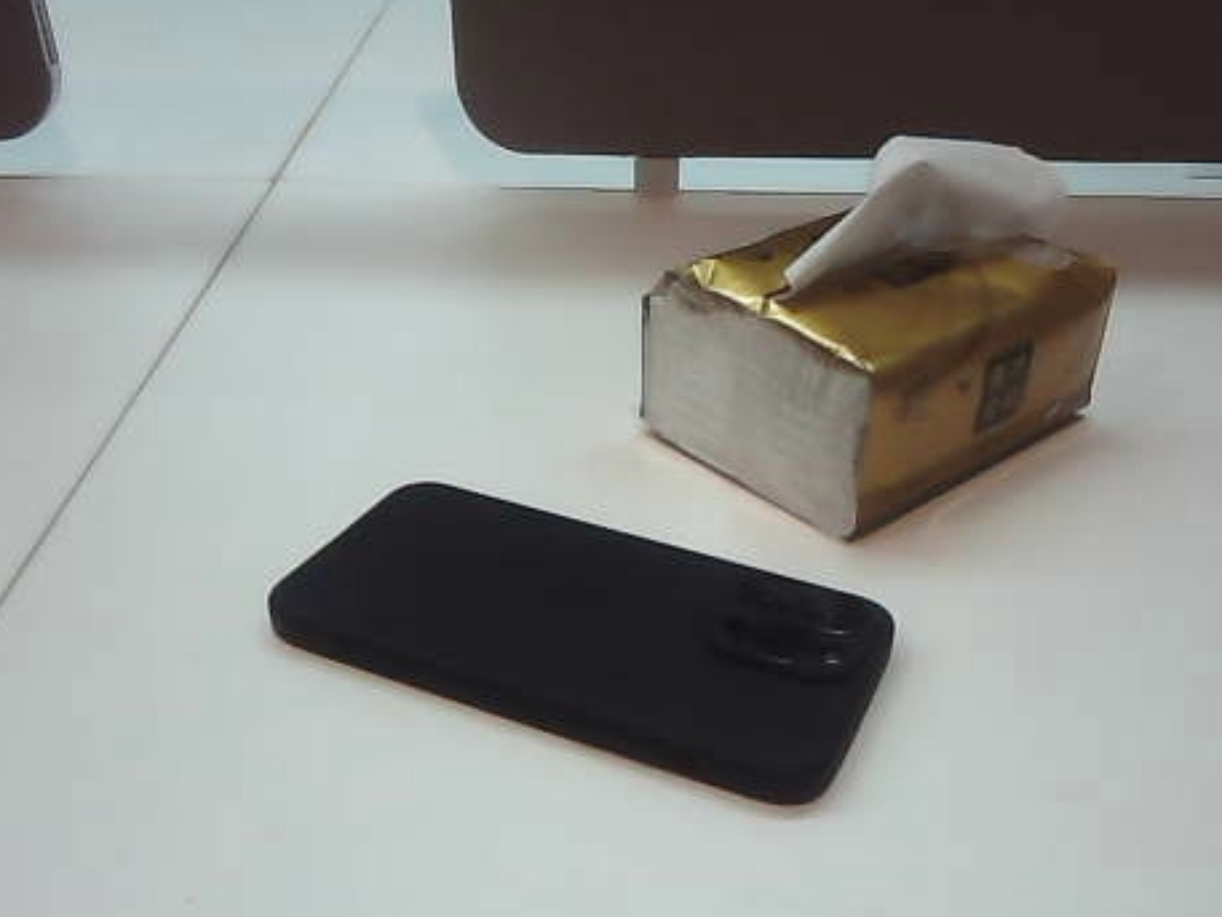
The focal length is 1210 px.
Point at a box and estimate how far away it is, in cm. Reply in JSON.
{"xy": [851, 397], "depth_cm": 35.1}
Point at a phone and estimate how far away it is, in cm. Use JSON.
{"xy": [696, 664], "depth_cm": 31.2}
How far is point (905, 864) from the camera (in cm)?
27.3
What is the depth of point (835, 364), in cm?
35.2
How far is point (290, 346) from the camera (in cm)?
48.3
